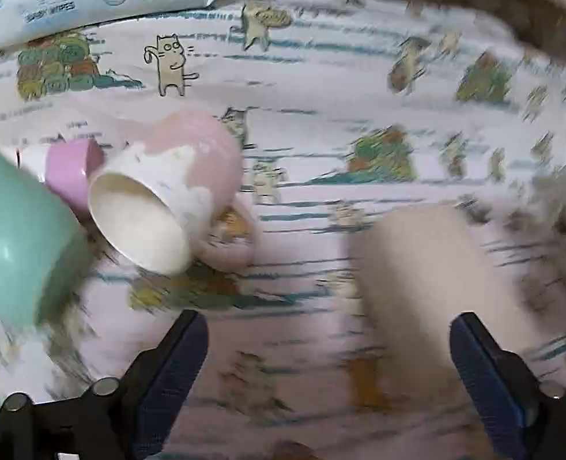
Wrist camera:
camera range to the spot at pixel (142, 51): 22.8 centimetres
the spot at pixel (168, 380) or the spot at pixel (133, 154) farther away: the spot at pixel (133, 154)
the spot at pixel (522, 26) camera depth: 37.7 centimetres
